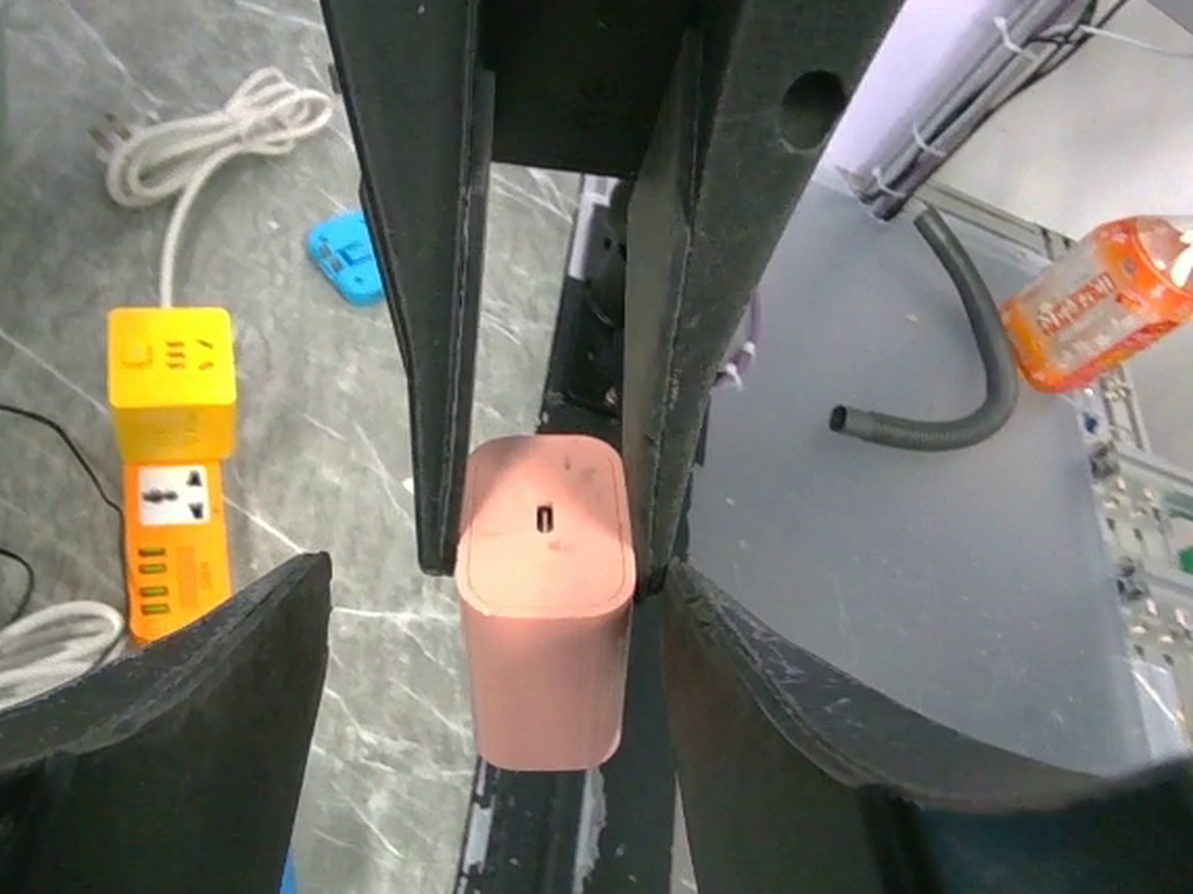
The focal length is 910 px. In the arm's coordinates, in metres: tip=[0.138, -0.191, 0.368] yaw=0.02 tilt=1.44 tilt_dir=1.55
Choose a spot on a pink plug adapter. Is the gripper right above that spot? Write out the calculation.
Pink plug adapter: at (548, 565)
Going straight down, the gripper lands at: (493, 573)
Offset right in the picture ≈ 0.006 m
Offset up in the picture ≈ -0.003 m
Picture right, in the arm's axes = (cos(yaw), sin(yaw)) = (cos(0.02), sin(0.02)) = (1.000, 0.020)
Picture up, in the arm's axes = (-sin(yaw), cos(yaw)) = (-0.020, 1.000)
Move = offset right × picture right + offset up × picture up = 0.006 × (1.000, 0.020) + (-0.003) × (-0.020, 1.000) = (0.006, -0.003) m
Goal = tip + move = (0.138, -0.191) + (0.006, -0.003) = (0.144, -0.194) m
Distance to move = √(0.006² + (-0.003)²) = 0.007 m
Lined up (within 0.02 m)? 0.007 < 0.02, so yes
